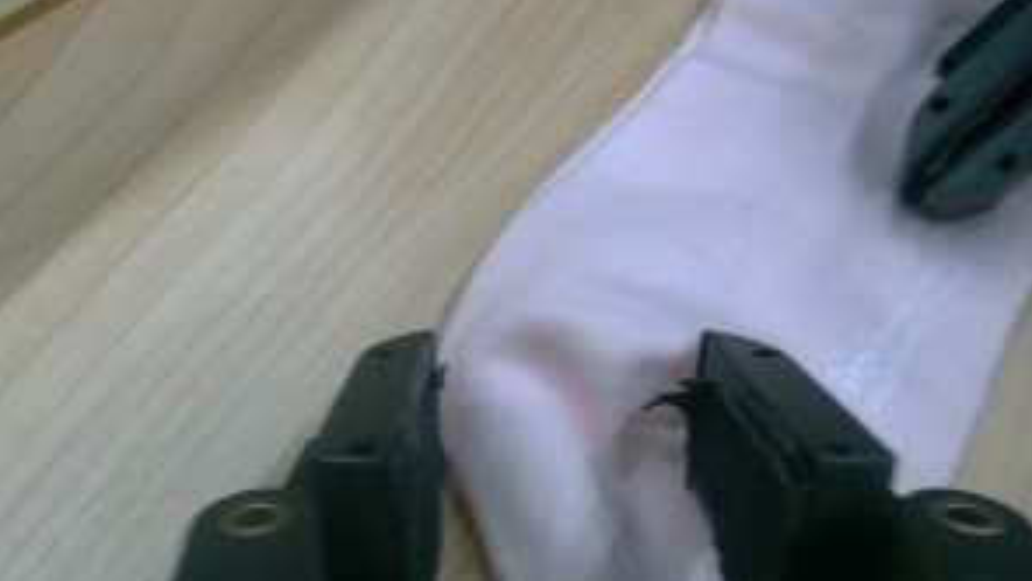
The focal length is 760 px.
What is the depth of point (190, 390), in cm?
11.3
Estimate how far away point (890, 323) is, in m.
0.128
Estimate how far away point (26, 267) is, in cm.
11.7
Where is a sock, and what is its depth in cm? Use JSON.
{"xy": [722, 222], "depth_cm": 13.0}
